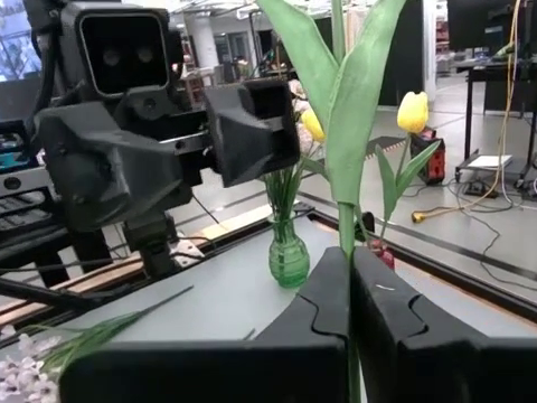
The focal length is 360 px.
Moving the broad leaf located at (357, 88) the greatest distance sideways to touch a side border, which border, right or left, would it touch? Answer: left
To slip past the broad leaf without contact, should the gripper travel along the left or right part of the frame? Answer: left
Scanning this photo from top to bottom, which of the broad leaf or the green vase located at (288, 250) do you reach last? Answer: the green vase
A robot reported the broad leaf as the less distant object compared with the green vase. Was that report accurate? Answer: yes
If a portrait-mode effect kept the foreground crisp and blurred the background, which of the broad leaf or the green vase would end up sharper? Answer: the broad leaf
